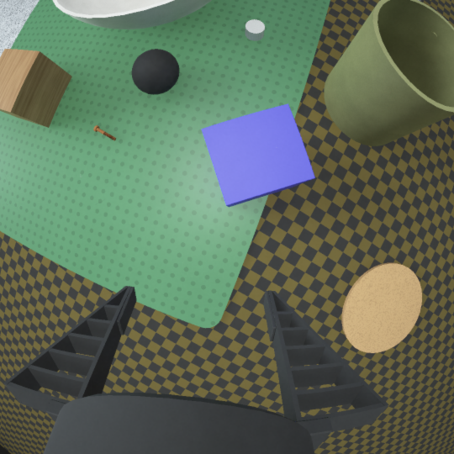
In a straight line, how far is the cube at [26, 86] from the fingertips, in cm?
22.1

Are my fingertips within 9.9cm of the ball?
No

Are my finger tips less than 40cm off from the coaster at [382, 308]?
Yes

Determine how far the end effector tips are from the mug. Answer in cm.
16.2

